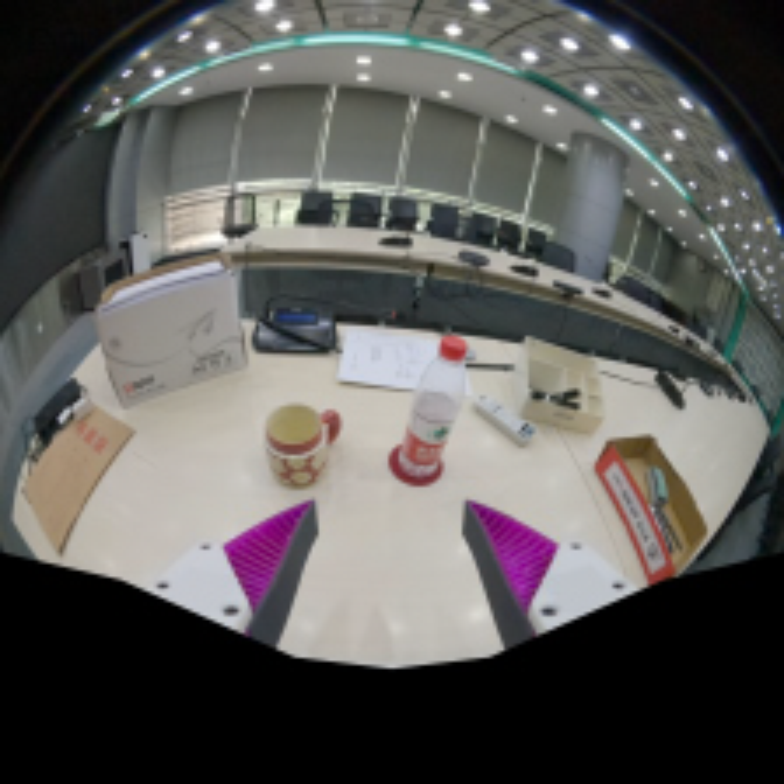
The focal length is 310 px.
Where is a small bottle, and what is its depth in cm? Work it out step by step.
Location: (439, 397)
Edge pixels: (414, 402), (454, 418)
Apparent size = √((454 - 414)² + (418 - 402)²) = 43 px
Real size ≈ 5.3 cm
Distance from the camera = focal length · real size / apparent size = 310 · 5.3 / 43 = 38.2 cm
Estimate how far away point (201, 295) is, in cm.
45.4
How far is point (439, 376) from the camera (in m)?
0.36
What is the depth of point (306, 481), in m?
0.41
